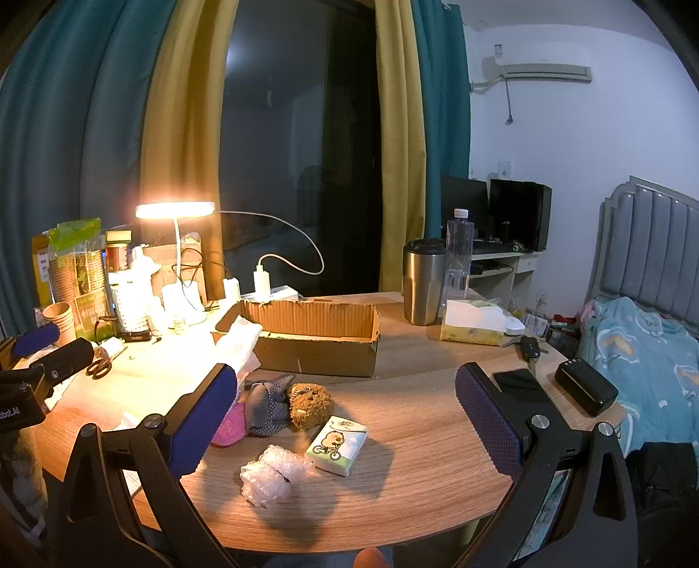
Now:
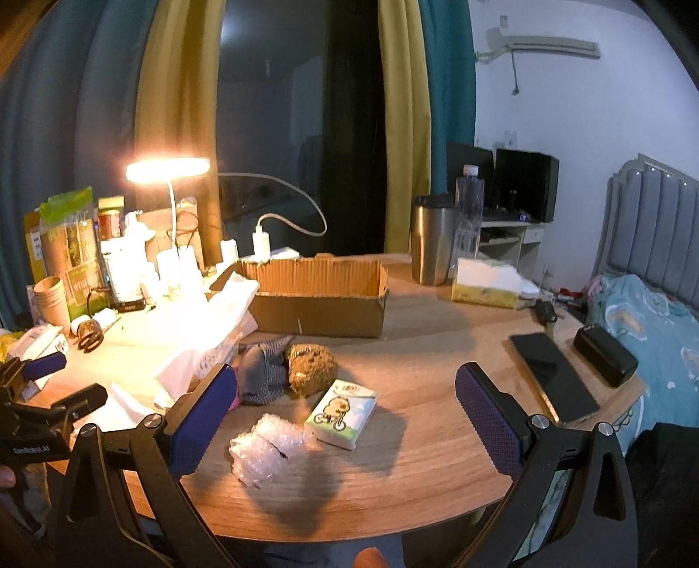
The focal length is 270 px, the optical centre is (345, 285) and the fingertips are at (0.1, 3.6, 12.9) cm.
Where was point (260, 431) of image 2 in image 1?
[267, 460]
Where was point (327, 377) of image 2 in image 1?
[324, 413]
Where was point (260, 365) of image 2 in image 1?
[264, 403]
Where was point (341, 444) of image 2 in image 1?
[337, 471]
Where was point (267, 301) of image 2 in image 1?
[269, 343]
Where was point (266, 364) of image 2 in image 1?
[270, 401]
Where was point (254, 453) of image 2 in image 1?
[262, 478]
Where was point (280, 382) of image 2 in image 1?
[282, 417]
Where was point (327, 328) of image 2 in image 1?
[324, 368]
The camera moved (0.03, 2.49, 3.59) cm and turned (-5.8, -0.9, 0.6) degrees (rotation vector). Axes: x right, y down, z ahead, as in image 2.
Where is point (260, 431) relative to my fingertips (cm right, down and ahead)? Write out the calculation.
Same point in image 1: (267, 460)
Lens distortion: too large to triangulate
Estimated depth ≈ 19.1 cm
Right of the camera ≈ -7.0 cm
Down from the camera ≈ 12.0 cm
Offset = (right, down, depth) - fingertips = (-7.0, 12.0, 19.1) - (0.1, 3.6, 12.9) = (-7.1, 8.4, 6.2) cm
Between the fingers? no
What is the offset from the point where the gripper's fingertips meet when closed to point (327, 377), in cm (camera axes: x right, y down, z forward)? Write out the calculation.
Same point in image 1: (324, 413)
Lens distortion: small
Corrected for the turn = (324, 413) rotated by (5.8, 0.9, -0.6) degrees = (330, 381)
Disparity in y = 381 - 377 = 4 px, too small to triangulate
Estimated depth ≈ 26.3 cm
Right of the camera ≈ -1.9 cm
Down from the camera ≈ 9.3 cm
Offset = (right, down, depth) - fingertips = (-1.9, 9.3, 26.3) - (0.1, 3.6, 12.9) = (-2.0, 5.7, 13.4) cm
Between the fingers? no
